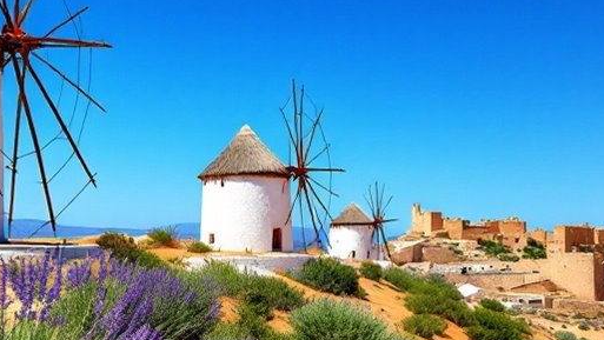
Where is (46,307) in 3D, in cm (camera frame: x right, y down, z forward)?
(-142, 77, 351)

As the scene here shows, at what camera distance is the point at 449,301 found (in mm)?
18766

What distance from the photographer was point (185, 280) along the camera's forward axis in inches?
310

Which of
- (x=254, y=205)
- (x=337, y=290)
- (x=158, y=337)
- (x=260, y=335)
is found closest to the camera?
(x=158, y=337)

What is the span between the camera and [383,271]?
2432 centimetres

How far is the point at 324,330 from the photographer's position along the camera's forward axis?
8.48m

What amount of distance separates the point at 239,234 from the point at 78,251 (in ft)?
33.0

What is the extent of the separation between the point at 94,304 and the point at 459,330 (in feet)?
44.2

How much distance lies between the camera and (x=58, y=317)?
12.9 ft

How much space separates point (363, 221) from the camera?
31.5 metres

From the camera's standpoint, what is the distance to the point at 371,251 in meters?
32.4

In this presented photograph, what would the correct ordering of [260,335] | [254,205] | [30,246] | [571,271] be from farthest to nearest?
[571,271]
[254,205]
[30,246]
[260,335]

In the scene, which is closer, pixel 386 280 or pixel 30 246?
pixel 30 246

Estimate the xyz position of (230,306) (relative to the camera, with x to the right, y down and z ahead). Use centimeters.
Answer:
(-116, 218, 1045)

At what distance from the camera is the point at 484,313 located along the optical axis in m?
18.4

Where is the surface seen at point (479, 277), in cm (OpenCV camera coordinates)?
(1007, 620, 4015)

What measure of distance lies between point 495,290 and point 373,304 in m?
24.9

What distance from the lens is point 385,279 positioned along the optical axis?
23.4 metres

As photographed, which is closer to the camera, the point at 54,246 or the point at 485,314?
the point at 54,246

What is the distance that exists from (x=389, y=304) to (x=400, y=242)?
31.7 metres

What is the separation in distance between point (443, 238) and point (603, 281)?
13.2m

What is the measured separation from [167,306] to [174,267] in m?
3.87

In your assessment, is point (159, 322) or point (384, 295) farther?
point (384, 295)
